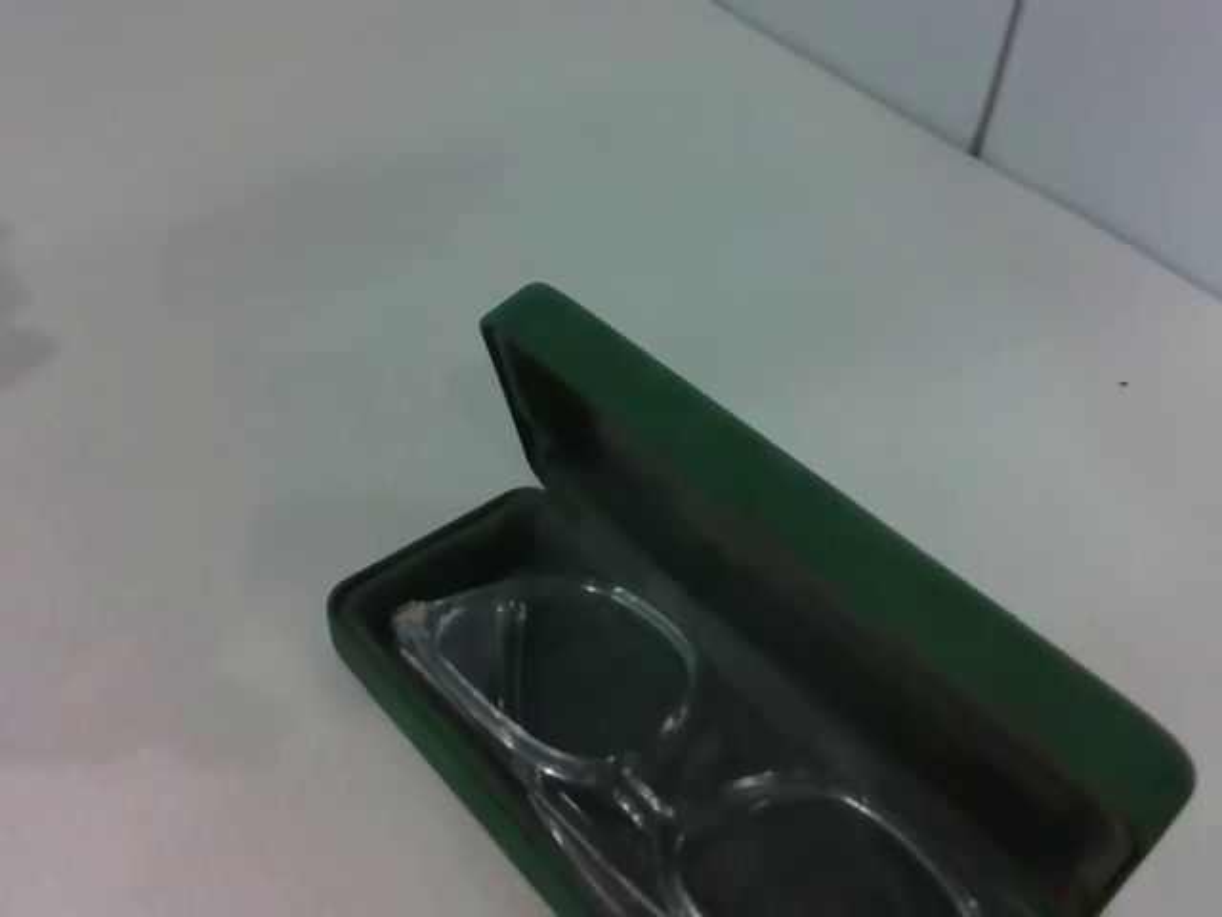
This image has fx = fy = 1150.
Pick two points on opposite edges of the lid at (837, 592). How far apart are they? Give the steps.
Real size ~ 15.7 cm
Opposite edges: (502, 304), (1142, 855)
Size in pixels = sqrt((1142 - 502)**2 + (855 - 304)**2) = 845 px
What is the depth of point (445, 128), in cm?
46.4
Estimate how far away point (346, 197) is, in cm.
42.2
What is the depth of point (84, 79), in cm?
48.4
